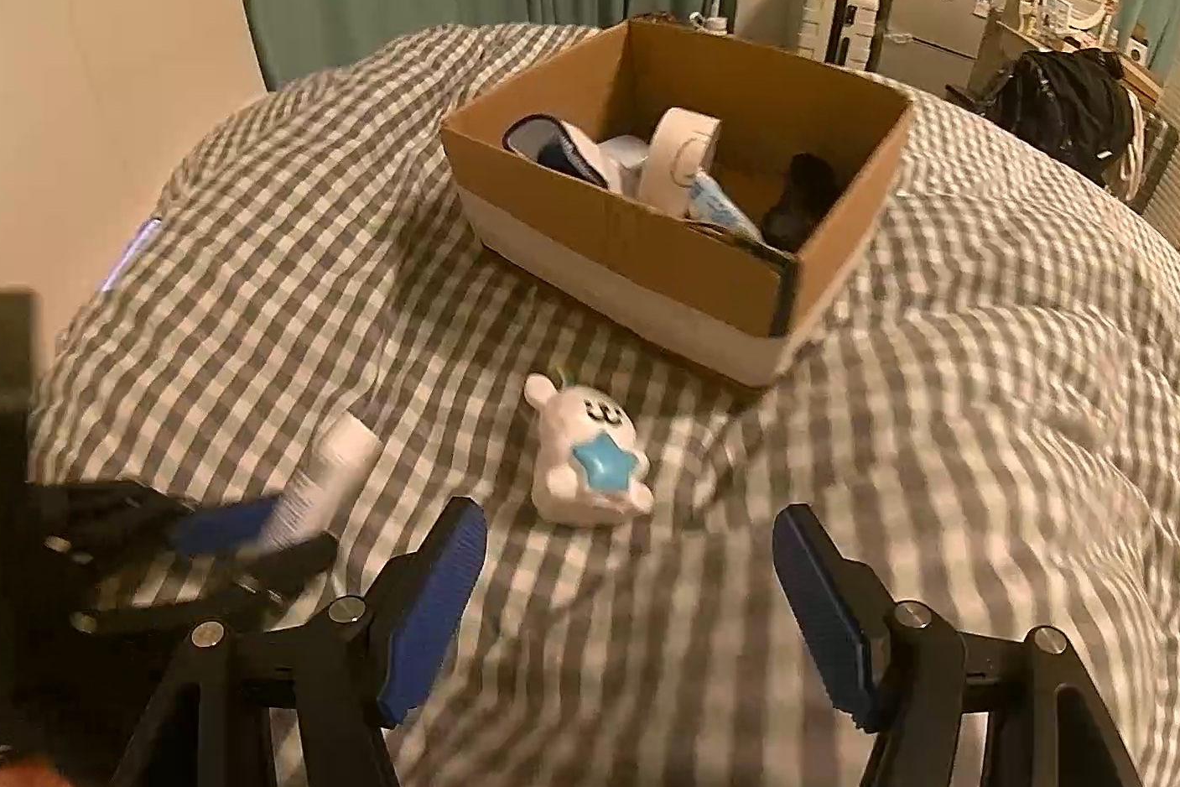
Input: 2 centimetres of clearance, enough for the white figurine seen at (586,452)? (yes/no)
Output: no
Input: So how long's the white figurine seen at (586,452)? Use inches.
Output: 2.4 inches
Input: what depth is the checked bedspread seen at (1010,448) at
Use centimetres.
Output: 16.3 centimetres
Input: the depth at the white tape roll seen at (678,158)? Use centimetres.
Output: 27.3 centimetres
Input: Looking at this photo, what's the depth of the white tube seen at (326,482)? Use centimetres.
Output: 16.5 centimetres
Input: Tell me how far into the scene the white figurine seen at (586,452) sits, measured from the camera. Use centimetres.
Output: 20.8 centimetres
